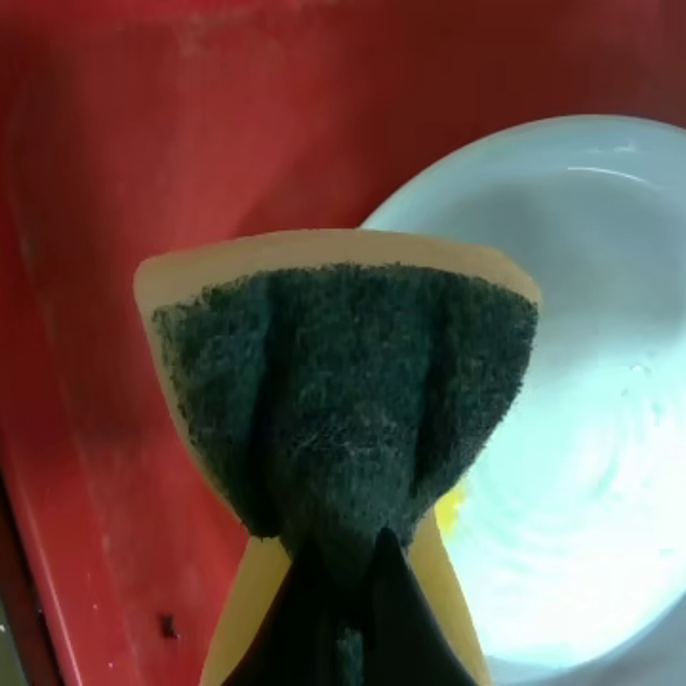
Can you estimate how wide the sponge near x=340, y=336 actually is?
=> Around 5.3 centimeters.
